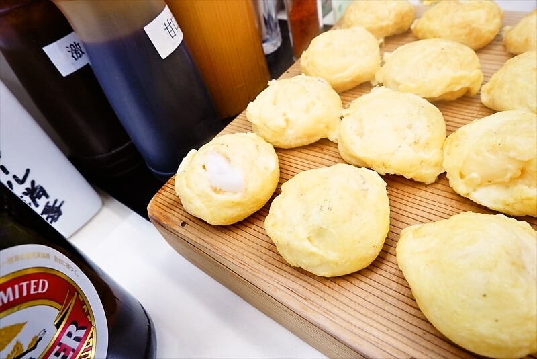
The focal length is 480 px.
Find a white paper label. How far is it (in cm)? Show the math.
Position in the image: (164, 33)
Opposite edges: (166, 5), (166, 56)
Span in the image = 56 − 5 = 51 px
Real span ≈ 2.4 cm
Distance = focal length × real span ÷ span in the image = 480 × 2.4 ÷ 51 = 22.6 cm
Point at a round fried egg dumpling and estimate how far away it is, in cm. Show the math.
Position in the image: (330, 220)
Opposite edges: (270, 237), (388, 201)
Span in the image = √((388 − 270)² + (237 − 201)²) = 123 px
Real span ≈ 4.9 cm
Distance = focal length × real span ÷ span in the image = 480 × 4.9 ÷ 123 = 19.1 cm
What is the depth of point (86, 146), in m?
0.274
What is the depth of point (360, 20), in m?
0.289
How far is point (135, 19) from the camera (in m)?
0.215
